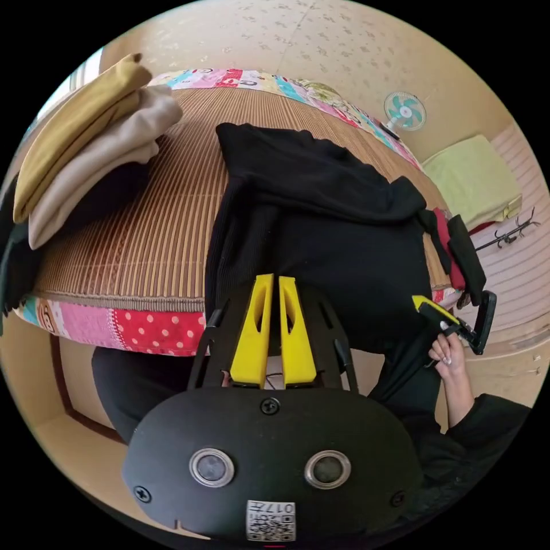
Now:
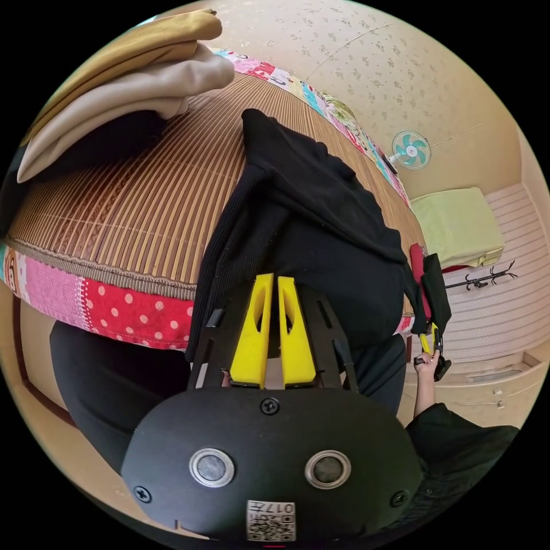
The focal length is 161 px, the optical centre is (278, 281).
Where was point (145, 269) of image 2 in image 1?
[157, 292]
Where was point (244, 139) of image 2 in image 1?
[223, 154]
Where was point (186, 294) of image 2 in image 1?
[193, 306]
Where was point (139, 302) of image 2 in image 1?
[159, 320]
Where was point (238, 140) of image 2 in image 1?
[218, 157]
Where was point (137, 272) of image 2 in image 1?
[152, 296]
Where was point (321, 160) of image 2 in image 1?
[307, 147]
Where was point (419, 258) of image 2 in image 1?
[442, 223]
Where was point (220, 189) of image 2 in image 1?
[209, 208]
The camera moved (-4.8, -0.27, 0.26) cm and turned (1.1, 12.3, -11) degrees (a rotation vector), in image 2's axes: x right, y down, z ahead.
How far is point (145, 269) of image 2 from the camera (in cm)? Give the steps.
Same point in image 1: (157, 292)
Lens distortion: too large to triangulate
Depth by eye ≈ 13.0 cm
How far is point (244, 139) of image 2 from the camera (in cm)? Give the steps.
Same point in image 1: (223, 154)
Lens distortion: too large to triangulate
Depth by eye ≈ 22.8 cm
